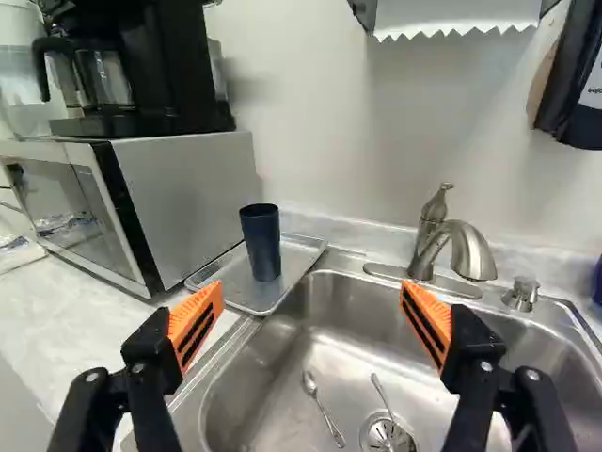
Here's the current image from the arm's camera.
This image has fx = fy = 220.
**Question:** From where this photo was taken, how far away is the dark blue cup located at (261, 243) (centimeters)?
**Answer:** around 48.9 cm

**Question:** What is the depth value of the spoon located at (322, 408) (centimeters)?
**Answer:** around 48.9 cm

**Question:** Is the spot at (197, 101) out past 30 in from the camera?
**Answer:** nope

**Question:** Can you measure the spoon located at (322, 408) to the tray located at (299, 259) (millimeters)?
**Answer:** around 340 mm

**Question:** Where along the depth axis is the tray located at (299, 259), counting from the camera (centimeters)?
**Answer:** around 60.9 cm

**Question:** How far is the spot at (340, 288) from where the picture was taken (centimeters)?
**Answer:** around 57.8 cm

